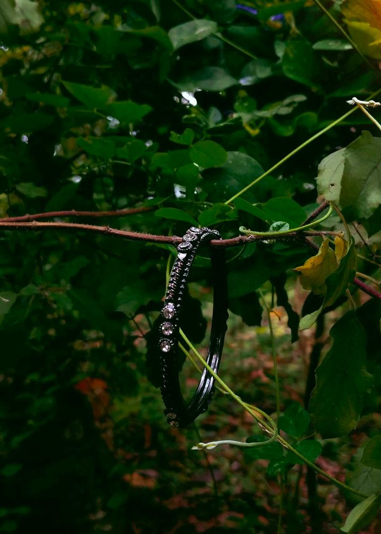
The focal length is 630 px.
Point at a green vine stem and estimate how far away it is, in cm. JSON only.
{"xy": [261, 423], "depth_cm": 22.8}
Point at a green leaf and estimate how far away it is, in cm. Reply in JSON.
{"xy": [341, 381], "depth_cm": 21.4}
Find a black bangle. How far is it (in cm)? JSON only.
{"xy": [173, 327], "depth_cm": 19.8}
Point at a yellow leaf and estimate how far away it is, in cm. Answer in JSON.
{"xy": [318, 269], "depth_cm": 21.1}
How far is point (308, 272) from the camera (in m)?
0.212
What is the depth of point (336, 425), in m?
0.214
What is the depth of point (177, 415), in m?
0.210
